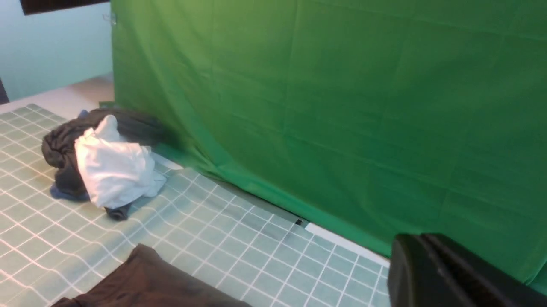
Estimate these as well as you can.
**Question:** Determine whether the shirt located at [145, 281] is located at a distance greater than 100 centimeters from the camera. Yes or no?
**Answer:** no

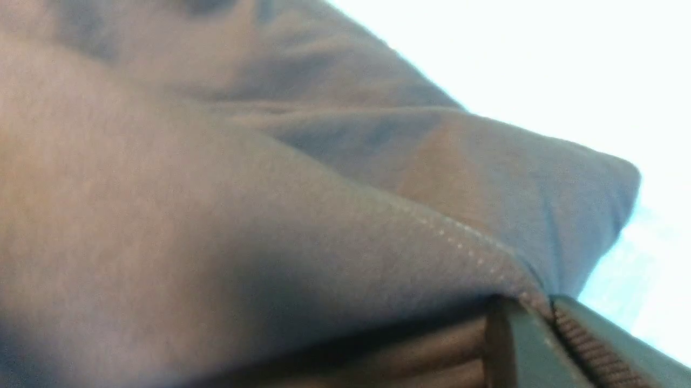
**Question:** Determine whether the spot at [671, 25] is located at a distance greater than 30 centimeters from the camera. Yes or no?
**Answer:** no

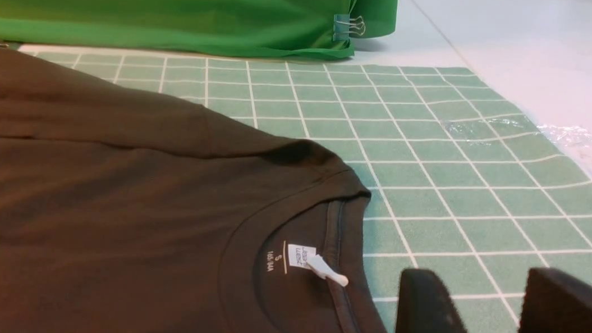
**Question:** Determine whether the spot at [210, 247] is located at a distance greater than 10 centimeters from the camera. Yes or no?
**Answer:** yes

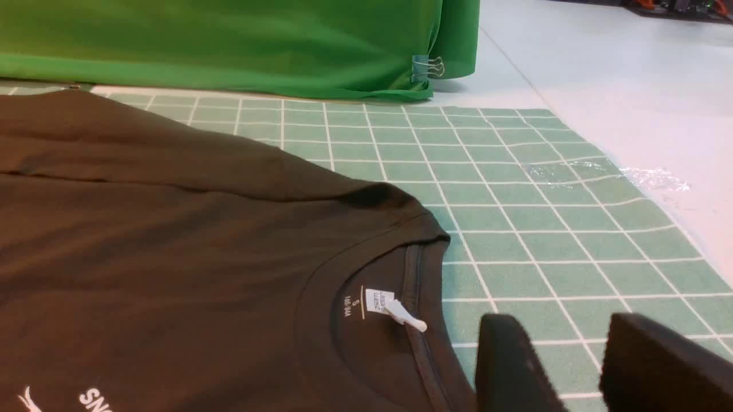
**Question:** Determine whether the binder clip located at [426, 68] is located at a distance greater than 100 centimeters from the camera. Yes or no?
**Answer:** no

